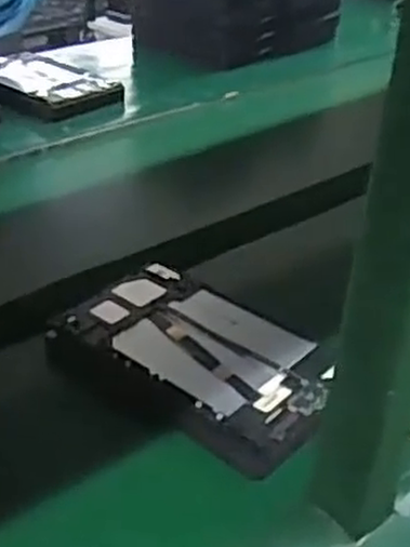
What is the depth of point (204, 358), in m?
0.67
